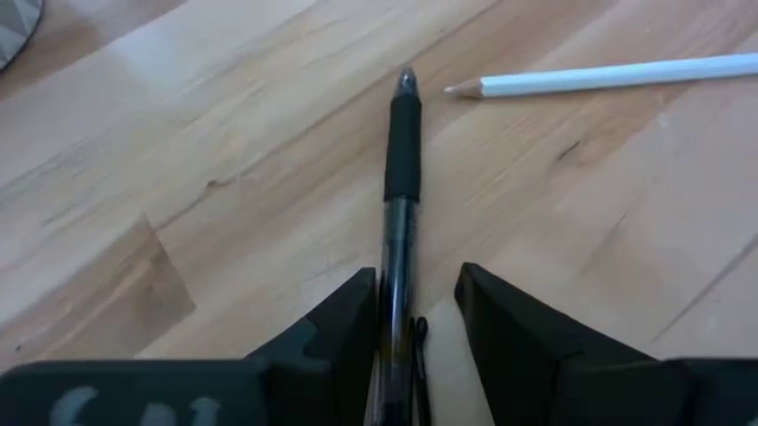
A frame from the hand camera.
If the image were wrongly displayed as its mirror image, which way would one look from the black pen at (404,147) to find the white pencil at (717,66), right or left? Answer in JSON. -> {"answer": "left"}
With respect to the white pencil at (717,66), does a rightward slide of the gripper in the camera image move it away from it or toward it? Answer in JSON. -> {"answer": "toward it"}
